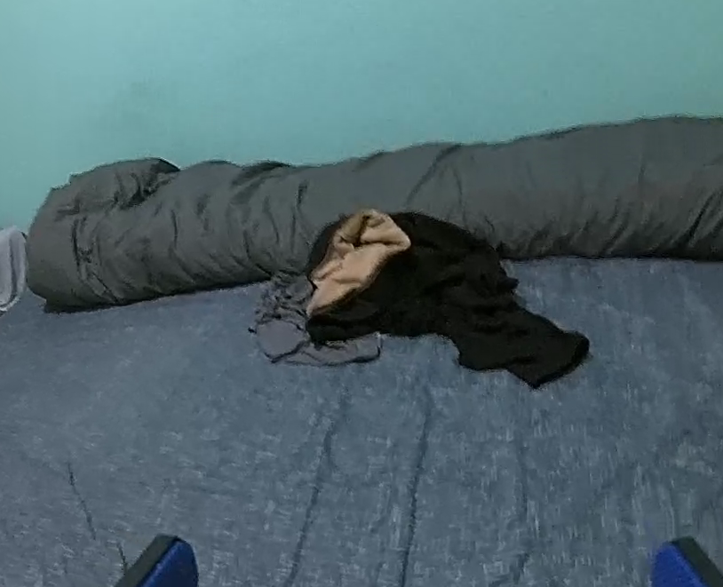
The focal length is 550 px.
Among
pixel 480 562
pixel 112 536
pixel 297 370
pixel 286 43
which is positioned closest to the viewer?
pixel 480 562

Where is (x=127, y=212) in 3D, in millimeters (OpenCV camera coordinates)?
(-498, -186, 1083)

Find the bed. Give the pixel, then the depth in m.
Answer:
(426, 533), 0.482 m

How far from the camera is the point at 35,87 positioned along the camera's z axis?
1322 mm

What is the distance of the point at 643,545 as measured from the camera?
0.412m

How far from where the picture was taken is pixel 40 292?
1.073 metres

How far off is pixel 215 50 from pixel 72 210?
0.503 meters

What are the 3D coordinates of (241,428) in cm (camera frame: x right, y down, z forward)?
(-15.6, 16.7, 66.9)

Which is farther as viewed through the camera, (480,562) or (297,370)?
(297,370)

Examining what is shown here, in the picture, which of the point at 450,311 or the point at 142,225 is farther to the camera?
the point at 142,225

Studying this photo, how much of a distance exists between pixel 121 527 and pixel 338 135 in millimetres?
982

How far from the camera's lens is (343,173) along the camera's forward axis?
1079 millimetres

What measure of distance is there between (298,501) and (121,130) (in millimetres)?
1205

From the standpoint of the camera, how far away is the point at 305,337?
812mm

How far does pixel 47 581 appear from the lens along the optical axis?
0.478 metres

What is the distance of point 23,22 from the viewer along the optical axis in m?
1.231

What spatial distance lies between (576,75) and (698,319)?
65.7 cm

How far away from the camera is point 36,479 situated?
63.7 centimetres
